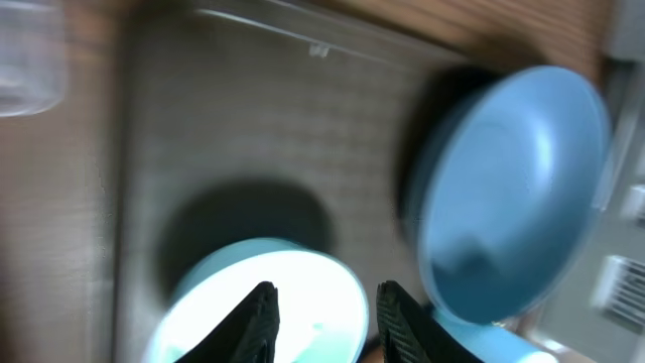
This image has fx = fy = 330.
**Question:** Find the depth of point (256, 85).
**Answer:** Roughly 7.4in.

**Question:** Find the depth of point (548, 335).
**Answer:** Roughly 14.0in.

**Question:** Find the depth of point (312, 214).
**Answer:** Roughly 8.8in.

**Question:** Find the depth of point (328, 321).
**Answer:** Roughly 8.6in.

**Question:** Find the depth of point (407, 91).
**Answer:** Roughly 9.1in.

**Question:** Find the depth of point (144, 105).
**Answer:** Roughly 6.5in.

